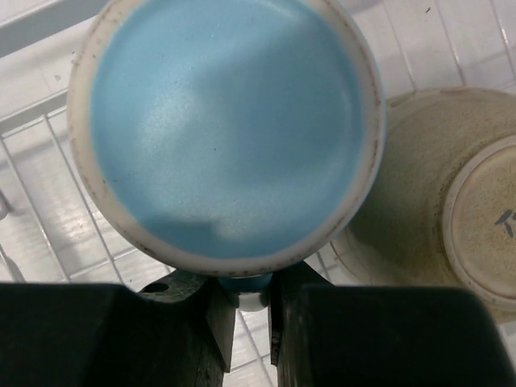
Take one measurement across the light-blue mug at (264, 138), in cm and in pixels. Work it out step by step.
True size: about 7.5 cm
Edges: (71, 138), (384, 138)
Apparent size = 384 - 71 = 313 px
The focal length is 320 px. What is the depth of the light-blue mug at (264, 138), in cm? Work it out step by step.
Depth = focal length * true size / apparent size = 320 * 7.5 / 313 = 7.7 cm
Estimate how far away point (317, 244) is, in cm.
7.6
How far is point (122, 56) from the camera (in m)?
0.074
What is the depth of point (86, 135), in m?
0.075
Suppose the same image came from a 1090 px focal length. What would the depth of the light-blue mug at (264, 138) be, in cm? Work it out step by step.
Depth = focal length * true size / apparent size = 1090 * 7.5 / 313 = 26.1 cm
